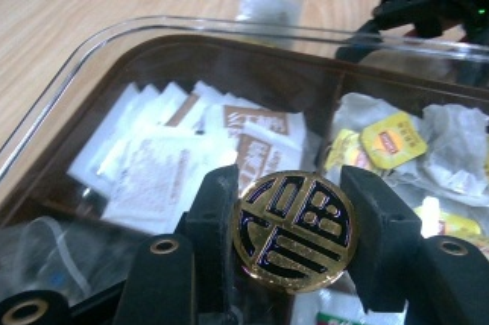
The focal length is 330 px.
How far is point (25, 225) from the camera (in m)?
0.140
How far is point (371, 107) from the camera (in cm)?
19.2
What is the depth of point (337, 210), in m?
0.094
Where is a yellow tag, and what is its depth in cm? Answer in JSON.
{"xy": [394, 143], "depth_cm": 18.6}
